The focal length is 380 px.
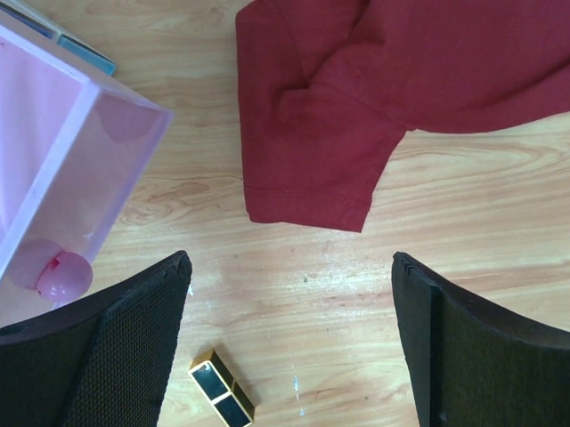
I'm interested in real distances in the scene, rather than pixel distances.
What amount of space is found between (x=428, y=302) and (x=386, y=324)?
277 mm

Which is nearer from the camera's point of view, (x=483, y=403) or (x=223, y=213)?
(x=483, y=403)

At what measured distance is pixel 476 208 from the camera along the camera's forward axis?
343mm

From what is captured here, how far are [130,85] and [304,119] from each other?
0.492 ft

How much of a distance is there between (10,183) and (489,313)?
0.629 ft

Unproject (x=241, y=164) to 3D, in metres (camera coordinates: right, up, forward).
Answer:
(-0.037, 0.043, 0.337)

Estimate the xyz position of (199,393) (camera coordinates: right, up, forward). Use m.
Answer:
(-0.081, -0.172, 0.370)

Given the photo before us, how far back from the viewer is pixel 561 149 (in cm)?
33.4

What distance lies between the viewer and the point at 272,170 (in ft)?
1.041

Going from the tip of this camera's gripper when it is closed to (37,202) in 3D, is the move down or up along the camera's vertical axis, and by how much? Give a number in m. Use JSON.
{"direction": "up", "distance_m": 0.022}

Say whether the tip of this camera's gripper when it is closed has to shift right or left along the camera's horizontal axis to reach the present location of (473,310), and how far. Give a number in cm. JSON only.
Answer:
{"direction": "right", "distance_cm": 4.0}

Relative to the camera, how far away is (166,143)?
1.095ft

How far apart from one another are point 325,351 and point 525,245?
214 millimetres

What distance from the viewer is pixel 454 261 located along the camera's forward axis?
0.350 meters

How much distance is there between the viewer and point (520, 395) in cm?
5.8

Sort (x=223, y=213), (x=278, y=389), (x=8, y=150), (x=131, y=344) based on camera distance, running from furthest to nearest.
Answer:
(x=278, y=389)
(x=223, y=213)
(x=8, y=150)
(x=131, y=344)

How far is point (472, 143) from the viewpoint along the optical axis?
1.095 ft

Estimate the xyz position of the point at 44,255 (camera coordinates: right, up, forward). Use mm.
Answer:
(-84, -15, 139)

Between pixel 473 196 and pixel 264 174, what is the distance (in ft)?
0.626

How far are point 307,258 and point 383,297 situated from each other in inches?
3.20

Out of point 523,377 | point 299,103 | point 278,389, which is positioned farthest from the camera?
point 278,389

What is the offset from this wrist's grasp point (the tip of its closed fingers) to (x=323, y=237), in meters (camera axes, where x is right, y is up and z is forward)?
(0.033, -0.004, 0.198)

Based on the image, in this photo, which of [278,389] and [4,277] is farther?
[278,389]

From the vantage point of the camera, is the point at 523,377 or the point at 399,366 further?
the point at 399,366

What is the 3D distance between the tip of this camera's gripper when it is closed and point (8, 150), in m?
0.133

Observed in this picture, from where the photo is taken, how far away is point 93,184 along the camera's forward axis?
14.8 centimetres

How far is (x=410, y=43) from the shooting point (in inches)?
11.51
